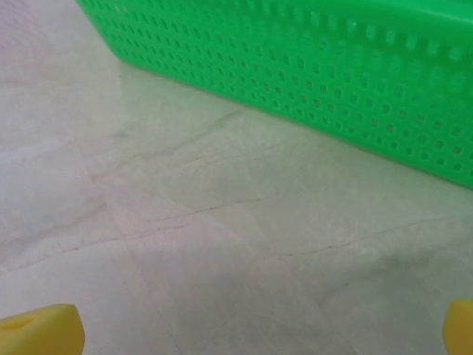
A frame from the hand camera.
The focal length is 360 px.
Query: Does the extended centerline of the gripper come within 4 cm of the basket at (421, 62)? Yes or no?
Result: no
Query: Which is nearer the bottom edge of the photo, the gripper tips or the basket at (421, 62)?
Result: the gripper tips
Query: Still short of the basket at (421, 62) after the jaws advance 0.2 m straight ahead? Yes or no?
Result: no
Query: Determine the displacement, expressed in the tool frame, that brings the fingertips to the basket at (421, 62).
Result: right 5.7 cm, up 5.5 cm and forward 6.6 cm
